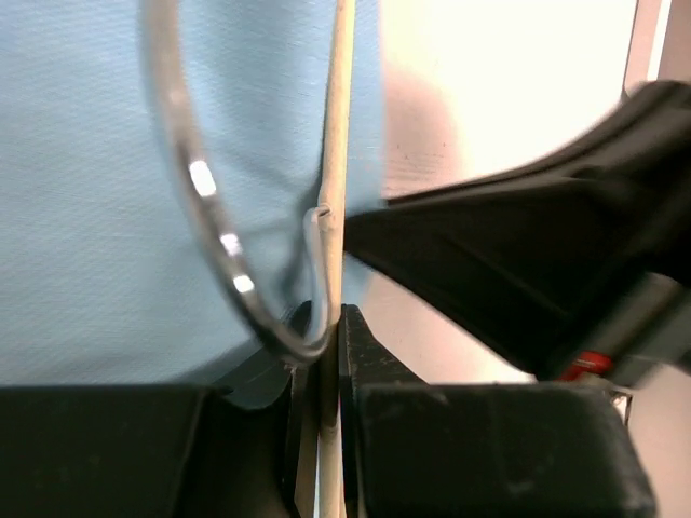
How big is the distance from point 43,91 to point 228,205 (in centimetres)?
5.1

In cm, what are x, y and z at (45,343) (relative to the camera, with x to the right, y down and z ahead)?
(-7.8, 2.0, 10.8)

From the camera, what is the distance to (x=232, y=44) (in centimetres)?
11.9

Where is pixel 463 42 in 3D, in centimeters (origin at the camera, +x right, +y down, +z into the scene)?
(6.1, -11.7, 22.1)

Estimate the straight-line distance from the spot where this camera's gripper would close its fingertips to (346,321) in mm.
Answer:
30

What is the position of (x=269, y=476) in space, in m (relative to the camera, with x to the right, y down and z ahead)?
(-0.011, 0.030, 0.059)

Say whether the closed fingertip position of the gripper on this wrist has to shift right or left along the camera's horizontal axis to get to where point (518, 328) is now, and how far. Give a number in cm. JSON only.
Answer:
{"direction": "right", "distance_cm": 6.4}

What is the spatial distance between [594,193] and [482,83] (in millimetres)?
135

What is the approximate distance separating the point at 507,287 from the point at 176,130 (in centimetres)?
11.4

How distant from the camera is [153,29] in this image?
0.107m

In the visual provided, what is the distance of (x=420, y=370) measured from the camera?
0.762ft

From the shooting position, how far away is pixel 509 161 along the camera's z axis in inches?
10.58

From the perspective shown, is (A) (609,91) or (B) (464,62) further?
(A) (609,91)

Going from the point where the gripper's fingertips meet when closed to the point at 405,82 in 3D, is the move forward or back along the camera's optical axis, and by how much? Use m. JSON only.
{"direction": "forward", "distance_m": 0.046}

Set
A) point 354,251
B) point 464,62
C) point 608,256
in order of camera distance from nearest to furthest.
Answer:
point 608,256 < point 354,251 < point 464,62

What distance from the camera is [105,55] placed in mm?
104

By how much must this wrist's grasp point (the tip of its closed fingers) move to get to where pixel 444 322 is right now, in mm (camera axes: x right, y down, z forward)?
(61, 16, 93)

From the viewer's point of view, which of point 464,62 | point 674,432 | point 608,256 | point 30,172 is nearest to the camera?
point 30,172

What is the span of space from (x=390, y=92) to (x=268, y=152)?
0.084 meters

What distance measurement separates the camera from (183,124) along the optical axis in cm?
11.3

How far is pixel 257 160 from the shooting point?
0.423ft

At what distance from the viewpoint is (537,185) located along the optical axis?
13.4 cm

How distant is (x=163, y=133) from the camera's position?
0.361 ft

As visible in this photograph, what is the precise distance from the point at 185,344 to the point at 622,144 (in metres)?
0.146

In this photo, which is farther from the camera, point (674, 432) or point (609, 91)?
point (674, 432)

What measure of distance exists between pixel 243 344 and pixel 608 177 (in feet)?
0.399

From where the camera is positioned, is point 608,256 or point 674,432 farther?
point 674,432
